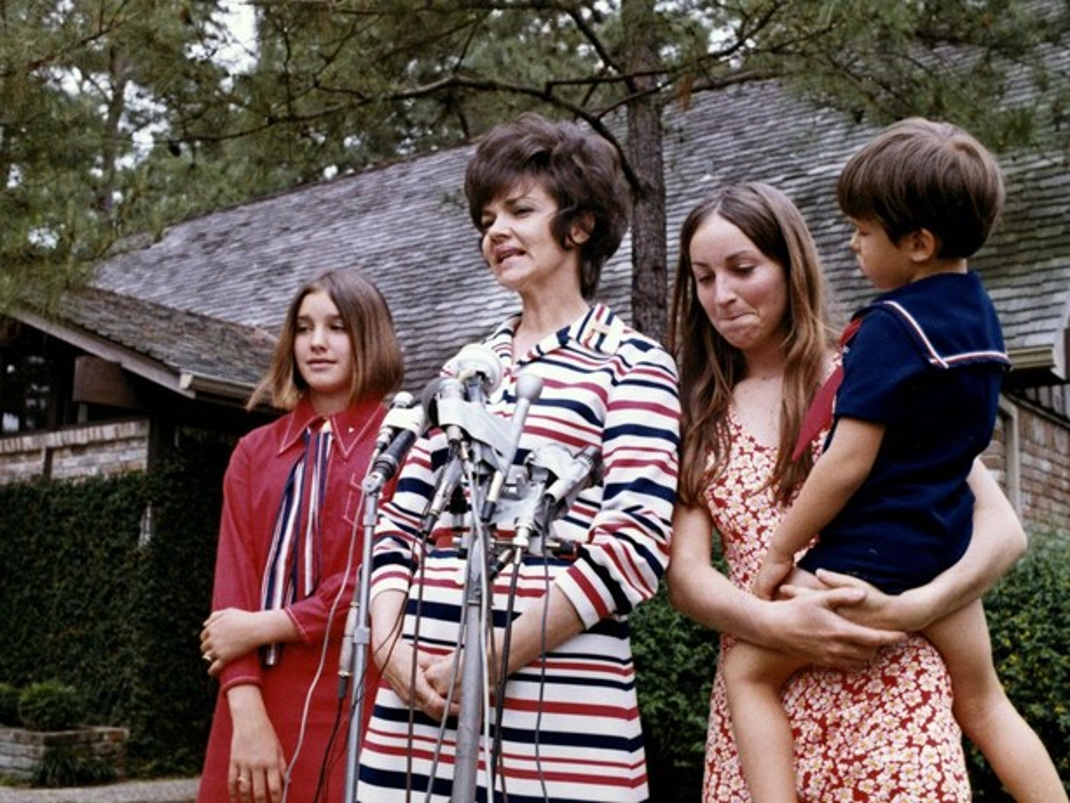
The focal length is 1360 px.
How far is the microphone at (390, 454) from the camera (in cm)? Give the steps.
Edge pixels: (419, 403), (364, 491)
Actual span parallel to the image plane ≈ 16.0 cm
Span in the image = √((419 - 364)² + (491 - 403)²) = 104 px
Distance from the camera = focal length · actual span / span in the image = 1360 · 16.0 / 104 = 209.2 cm
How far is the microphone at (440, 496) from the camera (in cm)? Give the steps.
Edge pixels: (456, 455), (428, 536)
Actual span parallel to the image plane ≈ 12.1 cm
Span in the image = √((456 - 428)² + (536 - 455)²) = 86 px
Distance from the camera = focal length · actual span / span in the image = 1360 · 12.1 / 86 = 191.3 cm
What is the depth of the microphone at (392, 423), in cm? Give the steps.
Edge pixels: (401, 391), (374, 458)
Actual span parallel to the image plane ≈ 11.5 cm
Span in the image = √((401 - 374)² + (458 - 391)²) = 72 px
Distance from the camera = focal length · actual span / span in the image = 1360 · 11.5 / 72 = 217.2 cm
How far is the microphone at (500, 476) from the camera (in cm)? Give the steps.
Edge pixels: (530, 370), (489, 521)
Actual span parallel to the image plane ≈ 22.2 cm
Span in the image = √((530 - 489)² + (521 - 370)²) = 156 px
Distance from the camera = focal length · actual span / span in the image = 1360 · 22.2 / 156 = 193.5 cm
